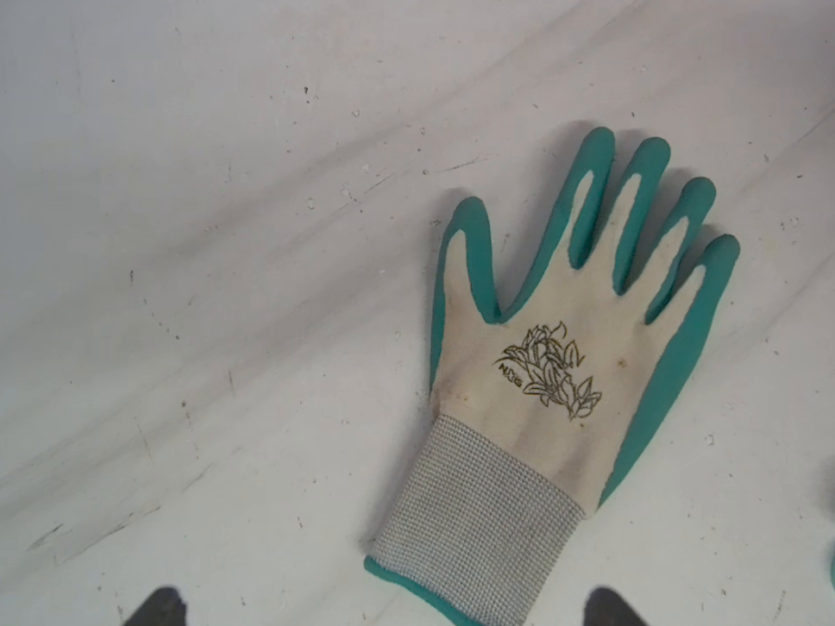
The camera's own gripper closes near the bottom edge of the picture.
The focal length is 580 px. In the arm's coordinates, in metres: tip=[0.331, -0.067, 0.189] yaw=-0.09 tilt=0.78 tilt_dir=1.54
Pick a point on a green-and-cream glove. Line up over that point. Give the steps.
Green-and-cream glove: pixel (543, 356)
Going straight down, the gripper lands at: (411, 542)
Error right in the picture ≈ 0.061 m
Error up in the picture ≈ 0.075 m
Picture right, in the arm's axes = (cos(yaw), sin(yaw)) = (cos(-0.09), sin(-0.09)) = (0.996, -0.090)
Picture up, in the arm's axes = (-sin(yaw), cos(yaw)) = (0.090, 0.996)
Move = error right × picture right + error up × picture up = 0.061 × (0.996, -0.090) + 0.075 × (0.090, 0.996) = (0.068, 0.069) m
Goal = tip + move = (0.331, -0.067) + (0.068, 0.069) = (0.399, 0.002) m
Length of the move = √(0.068² + 0.069²) = 0.097 m
Lined up before the move (within 0.02 m)? 0.097 ≥ 0.02, so no
